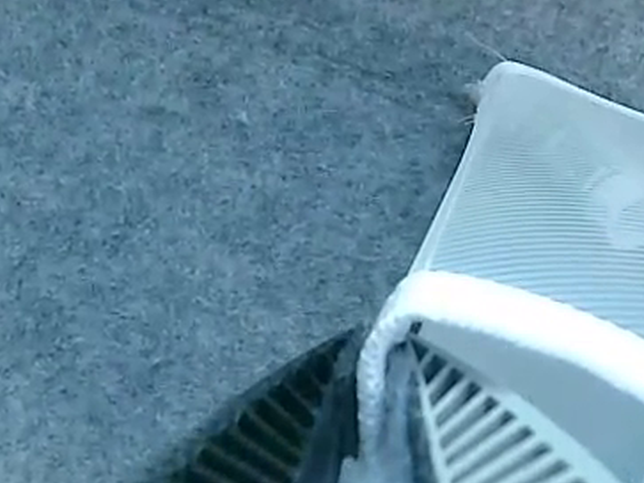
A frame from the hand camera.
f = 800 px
<question>From where this photo was taken, how far away is point (518, 203)? Use cm. Roughly is fine.</question>
<answer>about 27 centimeters</answer>
<question>From where this photo was taken, how far away is point (323, 166)? Use cm. Roughly is fine.</question>
<answer>about 31 centimeters</answer>
<question>From where this photo was taken, how far away is point (41, 208)? Use cm. Roughly is fine.</question>
<answer>about 33 centimeters</answer>
